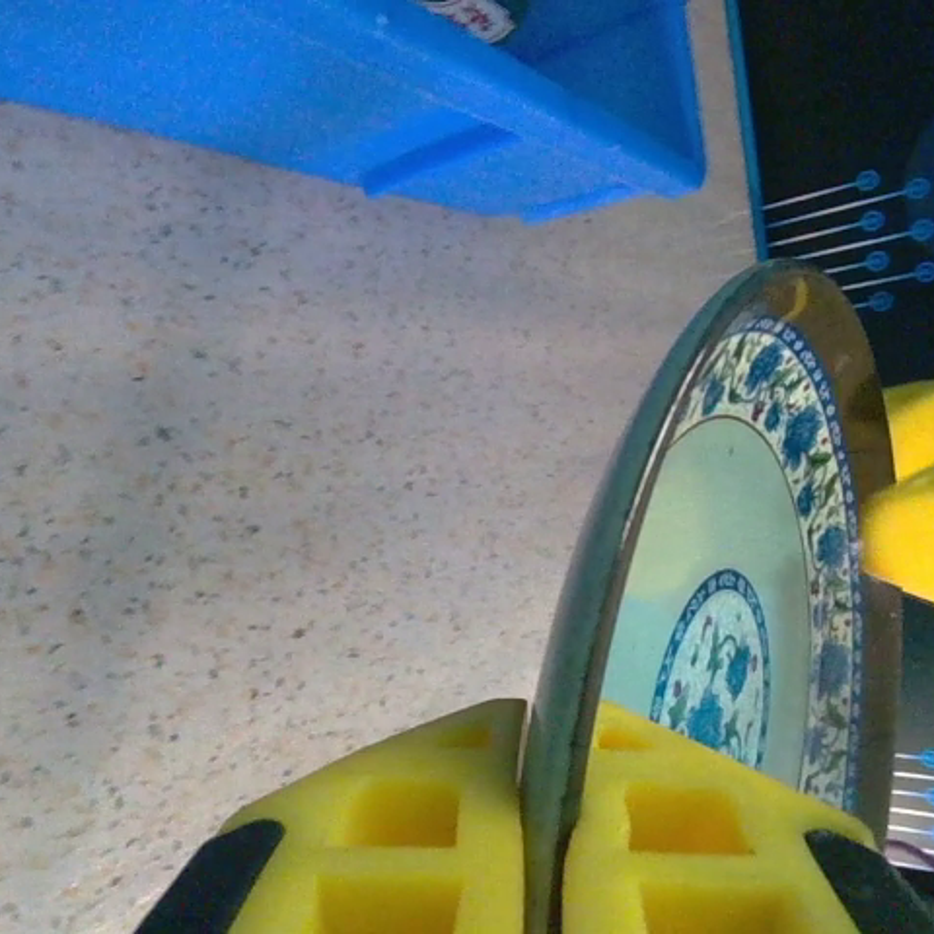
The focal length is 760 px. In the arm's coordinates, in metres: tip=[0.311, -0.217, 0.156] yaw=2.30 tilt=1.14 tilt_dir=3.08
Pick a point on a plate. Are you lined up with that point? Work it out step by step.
Plate: at (746, 584)
Where the gripper would land if lowered vertically: (15, 689)
Error right in the image ≈ 0.068 m
Error up in the image ≈ 0.024 m
Image right, in the arm's axes = (cos(yaw), sin(yaw)) = (cos(2.30), sin(2.30)) = (-0.666, 0.746)
Image up, in the arm's axes = (-sin(yaw), cos(yaw)) = (-0.746, -0.666)
Move = error right × image right + error up × image up = 0.068 × (-0.666, 0.746) + 0.024 × (-0.746, -0.666) = (-0.063, 0.035) m
New position = tip + move = (0.311, -0.217) + (-0.063, 0.035) = (0.248, -0.182) m
Length of the move = √((-0.063)² + 0.035²) = 0.072 m
Lined up (within 0.02 m)? 0.072 ≥ 0.02, so no
